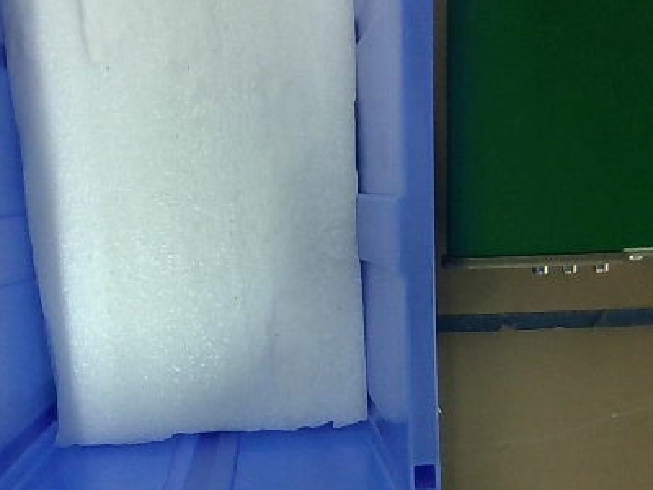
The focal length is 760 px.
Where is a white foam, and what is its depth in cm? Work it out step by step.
Position in the image: (182, 74)
Endpoints: (28, 194), (355, 184)
Apparent span = sqrt((355 - 28)**2 + (194 - 184)**2) = 327 px
Physical span ~ 16.6 cm
Distance = focal length * physical span / apparent span = 760 * 16.6 / 327 = 38.6 cm
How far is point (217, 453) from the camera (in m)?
0.393
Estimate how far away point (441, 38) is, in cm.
38.4
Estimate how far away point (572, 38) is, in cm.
33.7
